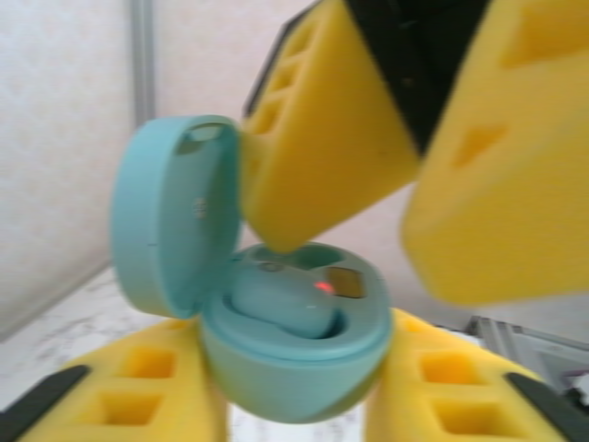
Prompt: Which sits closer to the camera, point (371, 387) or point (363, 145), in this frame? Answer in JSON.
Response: {"estimate": "point (371, 387)"}

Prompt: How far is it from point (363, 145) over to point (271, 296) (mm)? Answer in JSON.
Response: {"estimate_mm": 44}

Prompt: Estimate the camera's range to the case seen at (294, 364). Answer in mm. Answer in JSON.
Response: {"estimate_mm": 57}

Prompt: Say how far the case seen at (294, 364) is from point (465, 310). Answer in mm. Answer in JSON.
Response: {"estimate_mm": 765}

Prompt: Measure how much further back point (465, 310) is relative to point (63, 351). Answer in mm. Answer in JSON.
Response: {"estimate_mm": 214}

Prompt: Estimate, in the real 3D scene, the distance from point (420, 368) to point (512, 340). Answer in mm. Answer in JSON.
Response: {"estimate_mm": 732}

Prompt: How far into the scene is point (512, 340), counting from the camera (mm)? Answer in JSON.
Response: {"estimate_mm": 660}

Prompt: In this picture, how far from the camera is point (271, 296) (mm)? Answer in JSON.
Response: {"estimate_mm": 65}

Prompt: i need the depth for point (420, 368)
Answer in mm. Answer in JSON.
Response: {"estimate_mm": 67}

